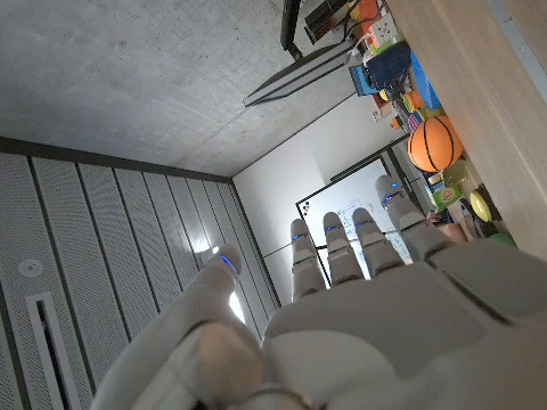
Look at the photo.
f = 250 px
The camera is separated from point <9, 106> by 1157 mm.
The image puts point <103, 349> at a depth of 1193 mm.
The distance from the camera to point <513, 228> is 393 mm.
Of point <546, 197> and point <199, 262>, the one in front from the camera's view is point <546, 197>.
The distance from the camera to point <541, 251> is 334 mm.
Point <170, 119> sits 1619 mm from the camera.
